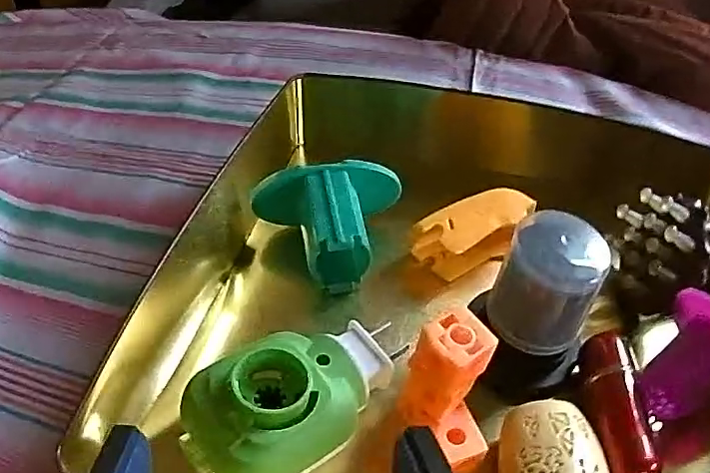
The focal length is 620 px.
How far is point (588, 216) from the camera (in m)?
0.329
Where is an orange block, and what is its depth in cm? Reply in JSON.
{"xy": [449, 378], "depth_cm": 20.0}
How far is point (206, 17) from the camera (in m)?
1.105
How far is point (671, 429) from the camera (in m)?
0.228
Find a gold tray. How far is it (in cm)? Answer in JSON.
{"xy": [484, 119], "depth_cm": 34.1}
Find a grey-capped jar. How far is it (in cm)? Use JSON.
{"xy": [549, 288], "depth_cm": 21.6}
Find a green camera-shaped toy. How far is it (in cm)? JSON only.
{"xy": [275, 418], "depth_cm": 20.1}
